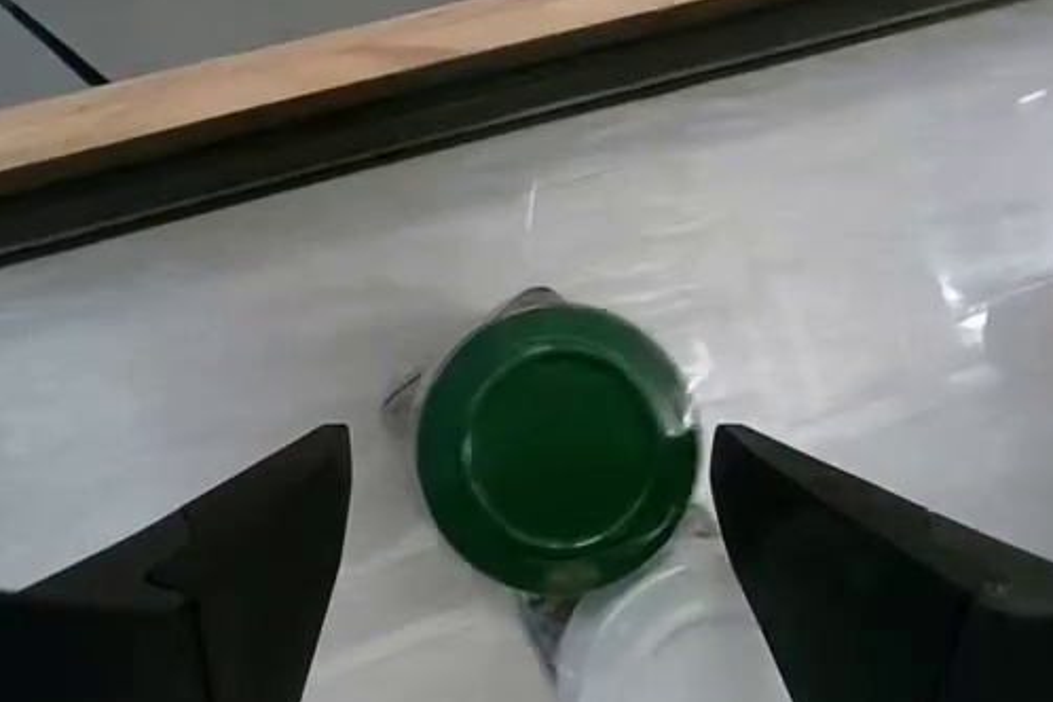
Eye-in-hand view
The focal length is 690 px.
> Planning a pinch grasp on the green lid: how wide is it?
Roughly 4.2 cm.
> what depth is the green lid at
Roughly 10.2 cm.
